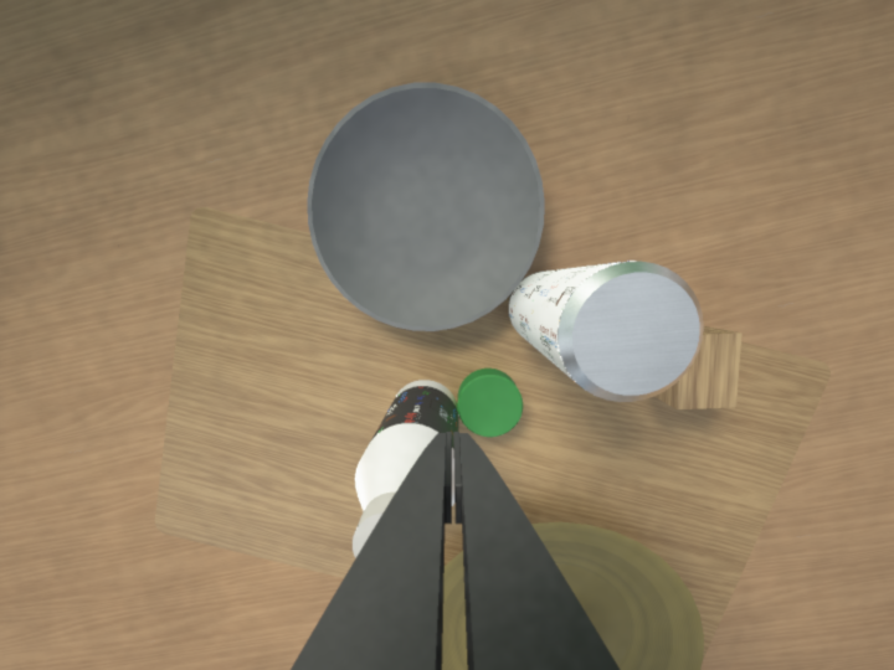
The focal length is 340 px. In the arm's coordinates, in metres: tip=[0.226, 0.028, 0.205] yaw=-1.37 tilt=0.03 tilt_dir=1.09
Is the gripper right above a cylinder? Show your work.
Cylinder: pixel (489, 402)
Spot straight below the gripper: (455, 370)
Offset right in the picture ≈ 0.025 m
Offset up in the picture ≈ -0.018 m
Picture right, in the arm's axes = (cos(yaw), sin(yaw)) = (cos(-1.37), sin(-1.37)) = (0.199, -0.980)
Picture up, in the arm's axes = (-sin(yaw), cos(yaw)) = (0.980, 0.199)
Move = offset right × picture right + offset up × picture up = 0.025 × (0.199, -0.980) + (-0.018) × (0.980, 0.199) = (-0.013, -0.028) m
Goal = tip + move = (0.226, 0.028) + (-0.013, -0.028) = (0.213, 0.000) m
Distance to move = √((-0.013)² + (-0.028)²) = 0.031 m
Lined up (within 0.02 m)? 0.031 ≥ 0.02, so no
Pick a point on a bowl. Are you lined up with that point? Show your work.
Bowl: pixel (426, 206)
Spot straight below the gripper: (455, 370)
Offset right in the picture ≈ -0.020 m
Offset up in the picture ≈ 0.122 m
Picture right, in the arm's axes = (cos(yaw), sin(yaw)) = (cos(-1.37), sin(-1.37)) = (0.199, -0.980)
Picture up, in the arm's axes = (-sin(yaw), cos(yaw)) = (0.980, 0.199)
Move = offset right × picture right + offset up × picture up = -0.020 × (0.199, -0.980) + 0.122 × (0.980, 0.199) = (0.116, 0.044) m
Goal = tip + move = (0.226, 0.028) + (0.116, 0.044) = (0.342, 0.072) m
Distance to move = √(0.116² + 0.044²) = 0.124 m
Lined up (within 0.02 m)? 0.124 ≥ 0.02, so no
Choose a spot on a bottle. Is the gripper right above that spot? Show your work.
Bottle: pixel (401, 448)
Spot straight below the gripper: (455, 370)
Offset right in the picture ≈ -0.026 m
Offset up in the picture ≈ -0.011 m
Picture right, in the arm's axes = (cos(yaw), sin(yaw)) = (cos(-1.37), sin(-1.37)) = (0.199, -0.980)
Picture up, in the arm's axes = (-sin(yaw), cos(yaw)) = (0.980, 0.199)
Move = offset right × picture right + offset up × picture up = -0.026 × (0.199, -0.980) + (-0.011) × (0.980, 0.199) = (-0.016, 0.023) m
Goal = tip + move = (0.226, 0.028) + (-0.016, 0.023) = (0.210, 0.051) m
Distance to move = √((-0.016)² + 0.023²) = 0.028 m
Lined up (within 0.02 m)? 0.028 ≥ 0.02, so no
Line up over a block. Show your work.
Block: pixel (709, 374)
Spot straight below the gripper: (455, 370)
Offset right in the picture ≈ 0.161 m
Offset up in the picture ≈ 0.009 m
Picture right, in the arm's axes = (cos(yaw), sin(yaw)) = (cos(-1.37), sin(-1.37)) = (0.199, -0.980)
Picture up, in the arm's axes = (-sin(yaw), cos(yaw)) = (0.980, 0.199)
Move = offset right × picture right + offset up × picture up = 0.161 × (0.199, -0.980) + 0.009 × (0.980, 0.199) = (0.041, -0.156) m
Goal = tip + move = (0.226, 0.028) + (0.041, -0.156) = (0.267, -0.128) m
Distance to move = √(0.041² + (-0.156)²) = 0.161 m
Lined up before the move (within 0.02 m)? 0.161 ≥ 0.02, so no
